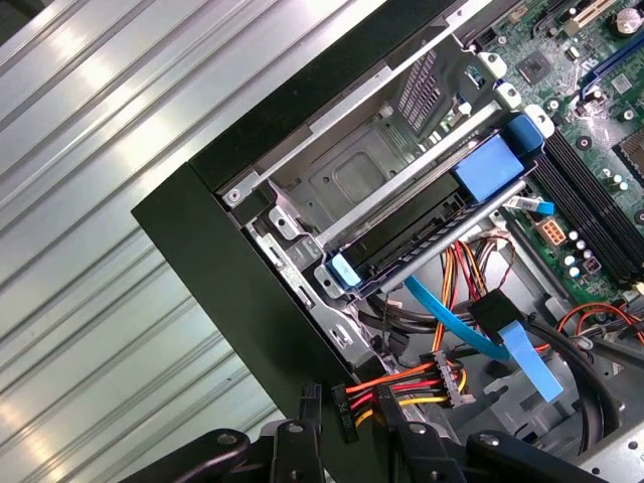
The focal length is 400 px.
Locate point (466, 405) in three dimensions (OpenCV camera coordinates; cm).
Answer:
(12.2, 13.4, 33.5)

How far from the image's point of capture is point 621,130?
12.39 inches

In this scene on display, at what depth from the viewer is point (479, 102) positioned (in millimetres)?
205

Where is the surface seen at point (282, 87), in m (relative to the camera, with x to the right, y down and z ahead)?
(-0.017, -0.070, 0.174)

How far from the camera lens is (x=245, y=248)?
0.580 ft

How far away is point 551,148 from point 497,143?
0.17m

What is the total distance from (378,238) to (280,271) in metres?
0.05

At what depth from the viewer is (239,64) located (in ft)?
1.16

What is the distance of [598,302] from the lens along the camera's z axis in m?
0.30

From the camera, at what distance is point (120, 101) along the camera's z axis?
36.0 centimetres

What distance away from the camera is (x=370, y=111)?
0.32m

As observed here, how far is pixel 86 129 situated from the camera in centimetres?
36.3

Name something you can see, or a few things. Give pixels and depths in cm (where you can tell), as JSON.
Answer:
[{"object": "blue flat cable", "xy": [443, 322]}, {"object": "disk", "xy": [408, 231], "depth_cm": 19.1}, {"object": "blue latch", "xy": [493, 162], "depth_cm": 18.4}]

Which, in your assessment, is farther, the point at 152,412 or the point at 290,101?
the point at 152,412

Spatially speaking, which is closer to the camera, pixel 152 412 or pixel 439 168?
pixel 439 168

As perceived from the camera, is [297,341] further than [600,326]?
No

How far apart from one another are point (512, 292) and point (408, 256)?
181mm

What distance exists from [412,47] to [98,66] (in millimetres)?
316
